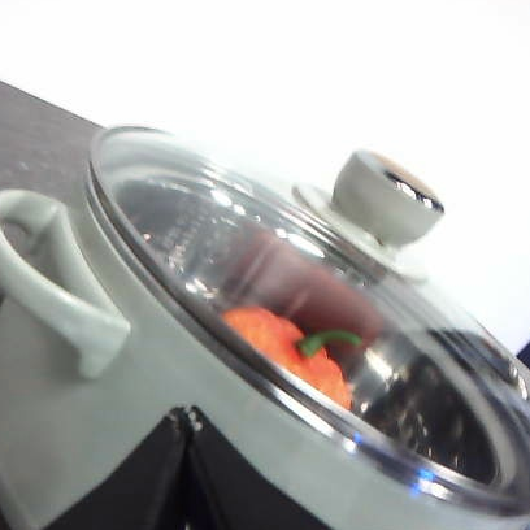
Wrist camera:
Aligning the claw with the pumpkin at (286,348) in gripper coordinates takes 5.0cm right and 4.9cm down.
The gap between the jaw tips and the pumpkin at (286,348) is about 16.4cm.
